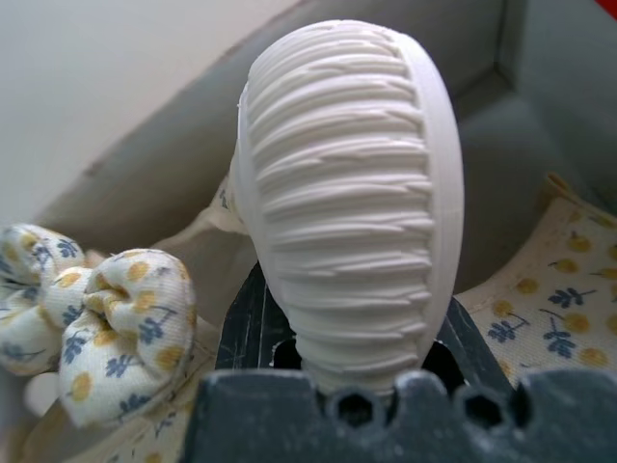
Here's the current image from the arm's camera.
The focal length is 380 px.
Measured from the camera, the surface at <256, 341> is 6.2 cm away.
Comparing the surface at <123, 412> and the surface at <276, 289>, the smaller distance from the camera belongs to the surface at <276, 289>.
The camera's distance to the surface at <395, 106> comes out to 5.7 cm.
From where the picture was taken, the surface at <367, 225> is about 5.5 cm away.
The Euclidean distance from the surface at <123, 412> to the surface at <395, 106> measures 9.1 cm.
